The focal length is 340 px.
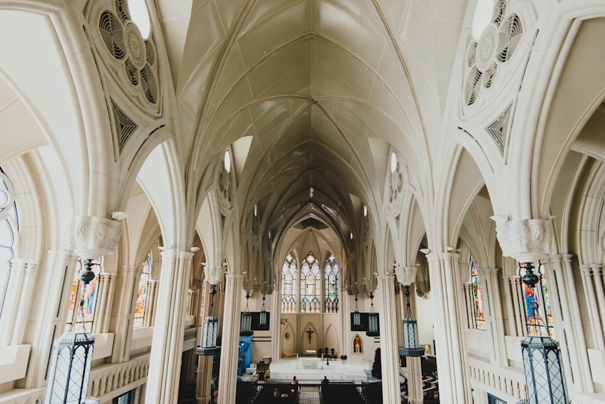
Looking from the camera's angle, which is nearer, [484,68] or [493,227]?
[484,68]

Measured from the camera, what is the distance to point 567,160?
7.85 meters

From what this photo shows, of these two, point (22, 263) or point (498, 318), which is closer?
point (22, 263)

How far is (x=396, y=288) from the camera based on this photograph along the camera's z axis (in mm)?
22907

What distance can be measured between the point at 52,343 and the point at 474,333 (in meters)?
14.4

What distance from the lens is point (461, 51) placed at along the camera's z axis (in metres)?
6.31

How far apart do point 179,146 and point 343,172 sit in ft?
29.2

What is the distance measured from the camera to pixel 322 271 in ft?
102

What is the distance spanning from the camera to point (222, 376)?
36.0ft

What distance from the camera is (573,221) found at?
7.85 metres

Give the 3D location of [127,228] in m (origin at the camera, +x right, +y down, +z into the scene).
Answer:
(-6.03, 0.95, 11.75)

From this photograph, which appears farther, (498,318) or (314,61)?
(498,318)

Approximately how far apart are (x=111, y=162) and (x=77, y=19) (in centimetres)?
164

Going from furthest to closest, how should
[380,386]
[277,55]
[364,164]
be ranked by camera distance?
[380,386], [364,164], [277,55]

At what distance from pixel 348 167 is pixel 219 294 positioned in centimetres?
1457

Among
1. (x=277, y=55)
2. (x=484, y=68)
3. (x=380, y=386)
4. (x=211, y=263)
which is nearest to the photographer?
(x=484, y=68)

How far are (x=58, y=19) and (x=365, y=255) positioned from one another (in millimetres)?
18315

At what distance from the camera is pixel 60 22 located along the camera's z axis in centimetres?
386

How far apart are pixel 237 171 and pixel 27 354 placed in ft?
24.2

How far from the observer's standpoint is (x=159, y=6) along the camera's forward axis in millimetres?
5980

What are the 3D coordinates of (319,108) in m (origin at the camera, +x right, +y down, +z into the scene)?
(0.57, -3.08, 11.40)

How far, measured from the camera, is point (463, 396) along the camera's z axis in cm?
647

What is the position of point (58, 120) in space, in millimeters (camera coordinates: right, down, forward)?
(-3245, -1069, 4645)
